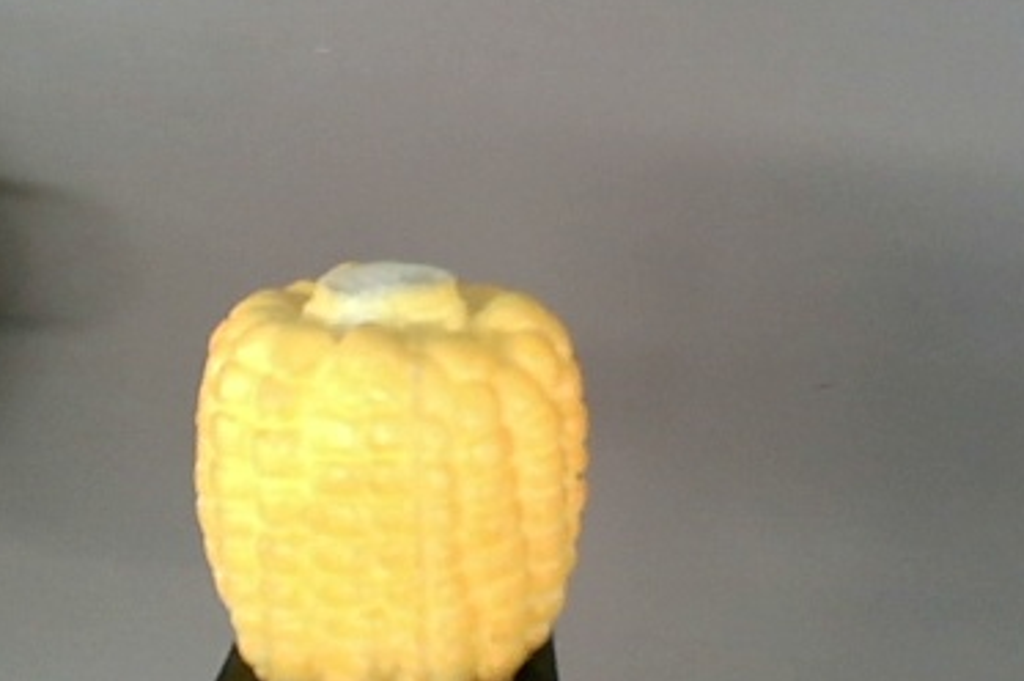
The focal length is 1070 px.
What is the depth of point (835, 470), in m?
0.504
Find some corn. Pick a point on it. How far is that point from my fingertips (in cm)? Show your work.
Where the fingertips would meet: at (406, 660), depth ≈ 16.4 cm
Corn: at (393, 407), depth ≈ 12.0 cm
Forward = object depth - fingertip depth = 12.0 - 16.4 = -4.4 cm
Right of the fingertips ≈ 0.1 cm
Down from the fingertips ≈ -4.5 cm
Straight-line distance = √(forward² + right² + down²) = √((-4.4)² + 0.1² + (-4.5)²) = 6.3 cm
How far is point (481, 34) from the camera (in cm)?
45.6
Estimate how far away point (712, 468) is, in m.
0.507
